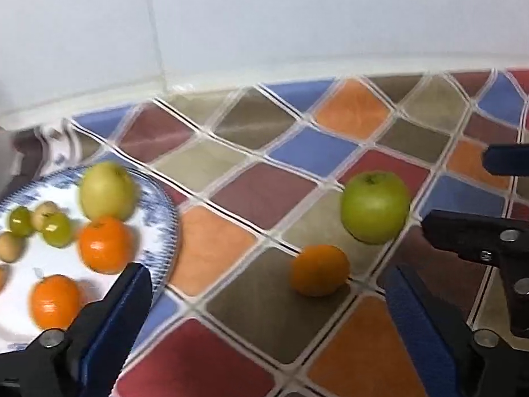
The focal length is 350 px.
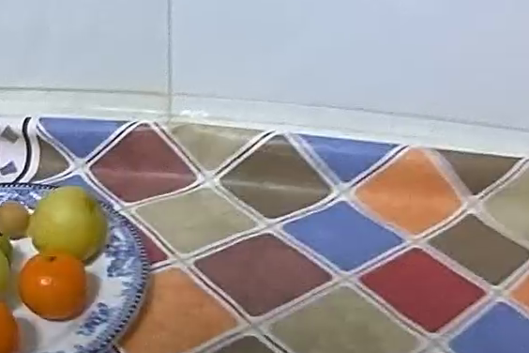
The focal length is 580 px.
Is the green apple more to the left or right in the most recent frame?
left
